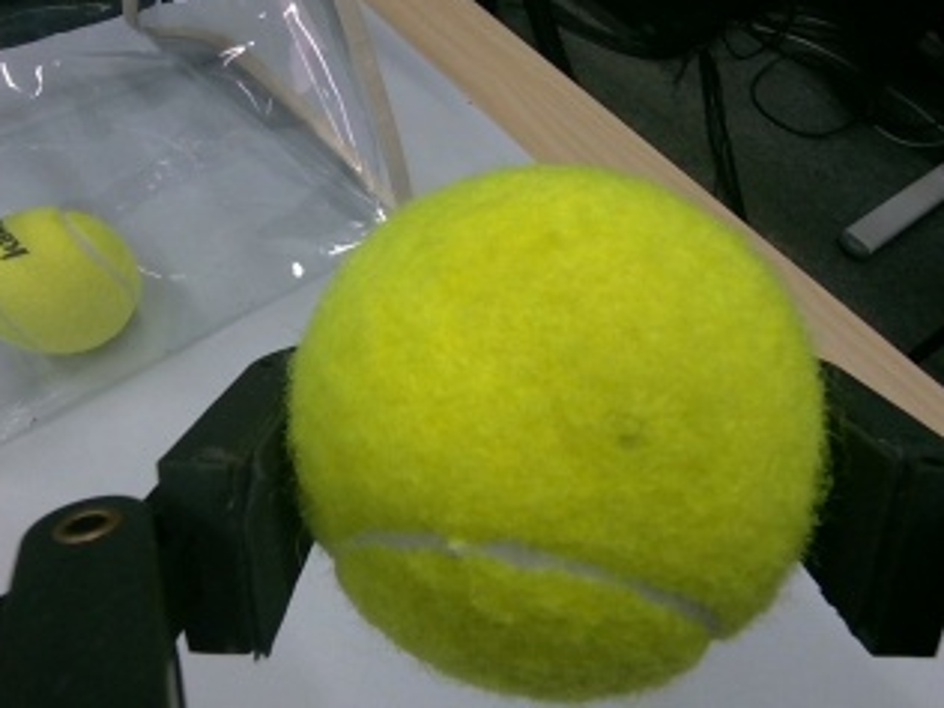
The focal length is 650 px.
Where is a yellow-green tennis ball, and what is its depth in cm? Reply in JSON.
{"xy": [49, 282], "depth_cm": 26.8}
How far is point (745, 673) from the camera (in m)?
0.27
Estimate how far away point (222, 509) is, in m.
0.07
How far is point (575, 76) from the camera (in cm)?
147.3
